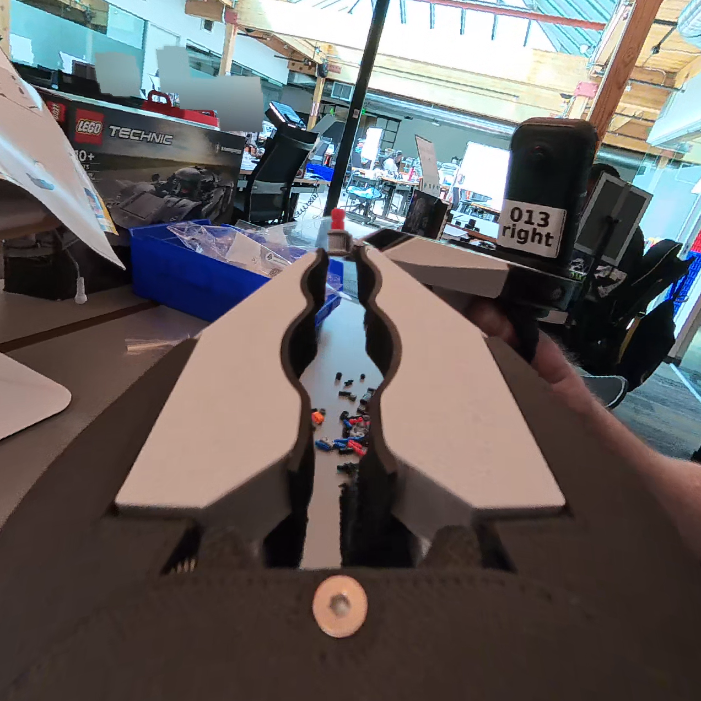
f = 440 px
> is the blue bin at <187, 279> closer than 33 centimetres to the camera
Options: No | Yes
No
> Order the grey table at <112, 341> and the spot at pixel <9, 173> by distance to the camera: which is closest?
Options: the grey table at <112, 341> | the spot at pixel <9, 173>
the spot at pixel <9, 173>
> How much distance lies between the blue bin at <187, 279> and the grey table at <112, 341>, point to point?
Options: 6.9 centimetres | 14.0 centimetres | 57.6 centimetres | 28.4 centimetres
14.0 centimetres
> What depth would a depth sensor at the camera report for the spot at pixel <133, 698>?
Options: 4.7 centimetres | 2.2 centimetres
4.7 centimetres
> Which is the more distant of the spot at pixel <612, 360> and the spot at pixel <688, 470>?
Options: the spot at pixel <612, 360> | the spot at pixel <688, 470>
the spot at pixel <612, 360>
> Based on this photo, what's the distance between the spot at pixel <9, 173> and the spot at pixel <688, 470>?
Options: 23.9 centimetres | 51.8 centimetres | 35.2 centimetres
51.8 centimetres
